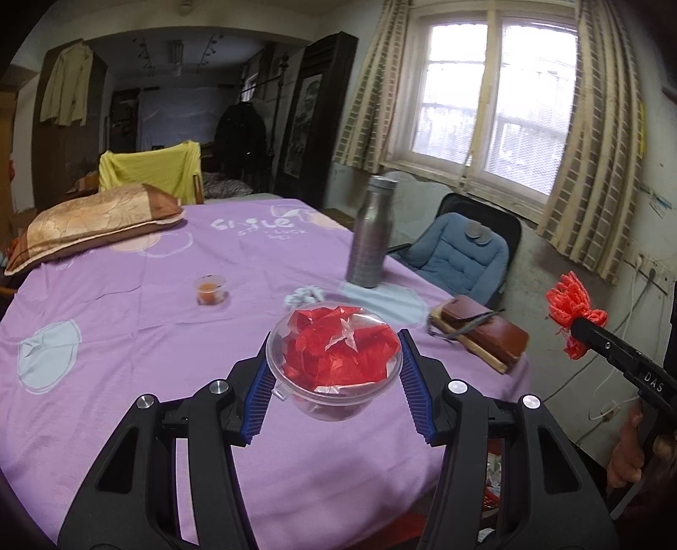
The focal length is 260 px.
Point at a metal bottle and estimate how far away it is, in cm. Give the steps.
Location: (370, 239)
Opposite edges: (354, 228), (390, 235)
Span in the image = √((390 - 354)² + (235 - 228)²) = 37 px
Real span ≈ 6.7 cm
Depth = focal length × real span / span in the image = 260 × 6.7 / 37 = 47.1 cm
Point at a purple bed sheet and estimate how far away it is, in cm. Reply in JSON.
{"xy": [121, 339], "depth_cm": 26.7}
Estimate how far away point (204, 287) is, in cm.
37.8
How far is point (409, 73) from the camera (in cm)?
126.0
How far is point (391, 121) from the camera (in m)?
1.388
